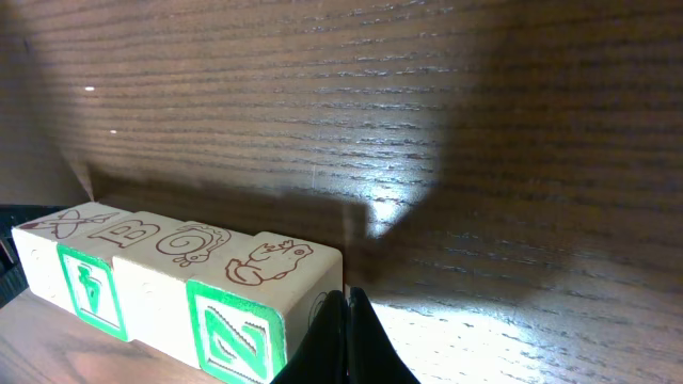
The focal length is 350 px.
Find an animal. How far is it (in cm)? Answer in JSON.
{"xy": [273, 259], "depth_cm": 9.5}
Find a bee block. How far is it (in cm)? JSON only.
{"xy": [38, 234], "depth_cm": 11.6}
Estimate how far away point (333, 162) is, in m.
0.092
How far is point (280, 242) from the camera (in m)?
0.103
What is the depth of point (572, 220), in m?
0.072
